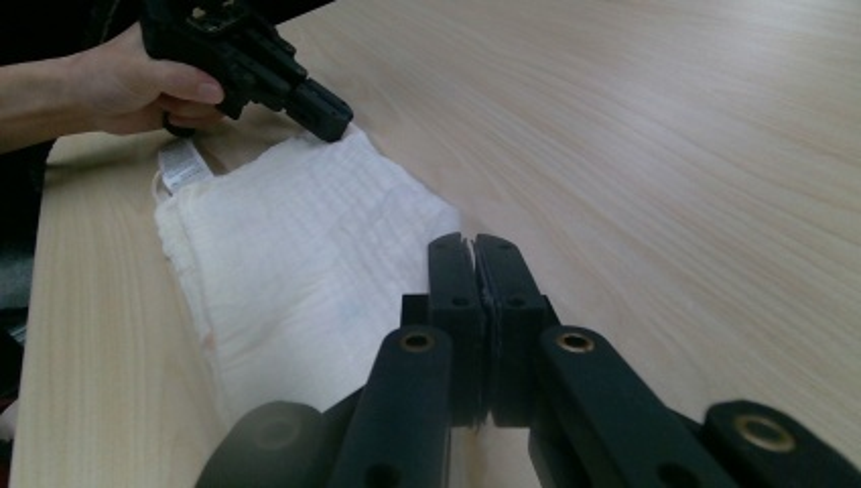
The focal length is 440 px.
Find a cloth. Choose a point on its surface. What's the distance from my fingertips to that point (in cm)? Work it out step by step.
Where the fingertips would meet: pixel (464, 277), depth: about 11.2 cm
Cloth: pixel (297, 236), depth: about 25.5 cm
Forward = object depth - fingertip depth = 25.5 - 11.2 = 14.3 cm
Right of the fingertips: about -8.5 cm
Down from the fingertips: about -1.3 cm
Straight-line distance = sqrt(forward^2 + right^2 + down^2) = sqrt(14.3^2 + (-8.5)^2 + (-1.3)^2) = 16.7 cm
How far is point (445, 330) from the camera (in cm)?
7.8
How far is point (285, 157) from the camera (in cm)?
31.2
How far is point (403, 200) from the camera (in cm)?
25.5
